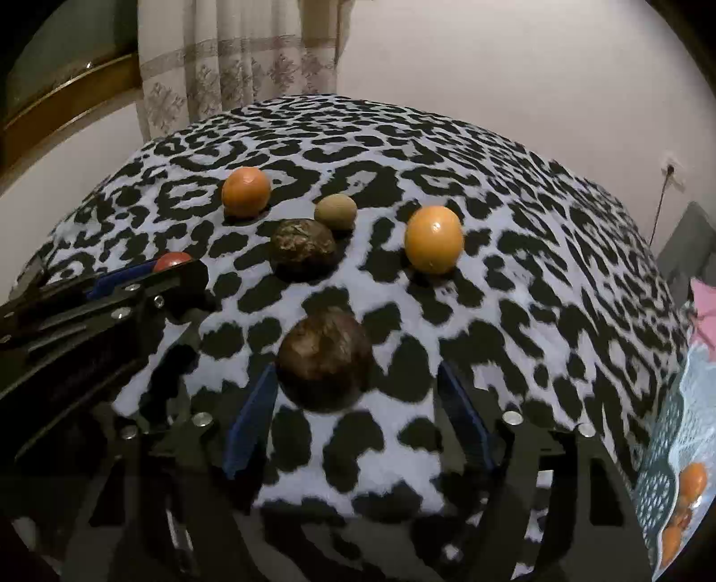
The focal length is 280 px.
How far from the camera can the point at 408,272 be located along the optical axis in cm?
16.7

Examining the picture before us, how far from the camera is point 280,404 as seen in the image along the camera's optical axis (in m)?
0.114

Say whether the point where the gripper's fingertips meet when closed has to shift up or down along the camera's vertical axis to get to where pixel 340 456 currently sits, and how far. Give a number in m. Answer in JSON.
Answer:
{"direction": "down", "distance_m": 0.032}

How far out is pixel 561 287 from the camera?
16.4 centimetres

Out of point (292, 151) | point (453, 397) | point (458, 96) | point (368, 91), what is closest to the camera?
point (453, 397)

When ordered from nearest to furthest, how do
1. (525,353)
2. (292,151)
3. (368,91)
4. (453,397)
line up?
(453,397)
(525,353)
(292,151)
(368,91)

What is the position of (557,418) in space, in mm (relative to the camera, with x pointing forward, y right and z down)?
(108, 110, 68)

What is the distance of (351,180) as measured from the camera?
0.733 ft

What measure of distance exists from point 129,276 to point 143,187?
175mm

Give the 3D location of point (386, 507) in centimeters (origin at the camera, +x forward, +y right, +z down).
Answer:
(8.7, 1.3, 8.8)

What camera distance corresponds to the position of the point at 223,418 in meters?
0.071

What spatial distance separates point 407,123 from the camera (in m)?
0.335

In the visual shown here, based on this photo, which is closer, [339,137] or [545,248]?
[545,248]

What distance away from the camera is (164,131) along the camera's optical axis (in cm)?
48.4

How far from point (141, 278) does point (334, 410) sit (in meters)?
0.104

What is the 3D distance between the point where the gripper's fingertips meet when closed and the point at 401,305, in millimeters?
45

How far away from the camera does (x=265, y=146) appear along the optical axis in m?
0.261

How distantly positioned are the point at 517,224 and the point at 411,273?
120mm

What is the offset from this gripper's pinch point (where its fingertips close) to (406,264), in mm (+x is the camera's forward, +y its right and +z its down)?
(42, 31, -55)

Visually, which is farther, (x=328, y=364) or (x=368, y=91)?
(x=368, y=91)

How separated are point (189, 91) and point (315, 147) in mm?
541

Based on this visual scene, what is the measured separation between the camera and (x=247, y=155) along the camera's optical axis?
0.250 metres

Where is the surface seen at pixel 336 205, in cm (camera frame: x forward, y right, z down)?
(17.3, -1.2, -5.7)

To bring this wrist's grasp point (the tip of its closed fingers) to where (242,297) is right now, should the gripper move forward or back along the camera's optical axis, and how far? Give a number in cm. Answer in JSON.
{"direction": "forward", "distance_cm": 2.0}

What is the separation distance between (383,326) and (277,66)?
99.6 centimetres

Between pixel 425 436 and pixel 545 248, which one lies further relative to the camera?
pixel 545 248

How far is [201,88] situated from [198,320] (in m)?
0.679
